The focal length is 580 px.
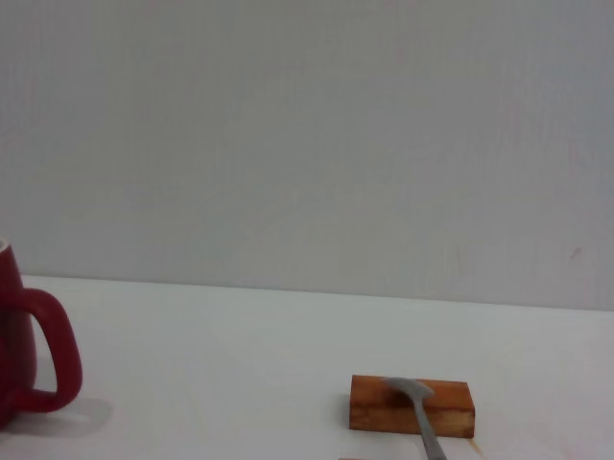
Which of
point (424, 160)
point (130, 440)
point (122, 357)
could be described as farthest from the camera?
point (424, 160)

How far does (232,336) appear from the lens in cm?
40.1

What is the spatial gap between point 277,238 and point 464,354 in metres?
0.179

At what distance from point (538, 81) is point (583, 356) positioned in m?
0.192

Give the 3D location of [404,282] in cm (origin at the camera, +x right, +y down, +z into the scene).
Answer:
(7.4, 4.2, 47.6)

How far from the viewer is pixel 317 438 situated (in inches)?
11.17

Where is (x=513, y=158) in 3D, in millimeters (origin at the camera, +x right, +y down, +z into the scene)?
(149, -54, 435)

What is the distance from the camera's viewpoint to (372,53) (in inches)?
16.83

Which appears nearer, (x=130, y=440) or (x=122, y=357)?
(x=130, y=440)

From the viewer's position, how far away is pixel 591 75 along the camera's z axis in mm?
411

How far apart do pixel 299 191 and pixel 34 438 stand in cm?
25.9

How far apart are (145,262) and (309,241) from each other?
0.483 feet

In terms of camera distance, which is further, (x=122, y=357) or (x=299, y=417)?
(x=122, y=357)

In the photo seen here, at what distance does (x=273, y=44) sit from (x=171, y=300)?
216mm

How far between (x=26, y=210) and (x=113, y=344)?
19.7 centimetres

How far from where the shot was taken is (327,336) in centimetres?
40.3

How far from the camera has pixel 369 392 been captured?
29.7 cm

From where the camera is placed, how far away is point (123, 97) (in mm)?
467

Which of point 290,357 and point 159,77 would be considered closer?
point 290,357

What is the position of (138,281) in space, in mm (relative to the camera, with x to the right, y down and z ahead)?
(-154, 44, 514)

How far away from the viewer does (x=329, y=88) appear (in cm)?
43.9

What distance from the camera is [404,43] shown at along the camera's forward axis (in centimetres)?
42.2

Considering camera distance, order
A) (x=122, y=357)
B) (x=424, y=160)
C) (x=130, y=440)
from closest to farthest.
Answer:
(x=130, y=440) < (x=122, y=357) < (x=424, y=160)
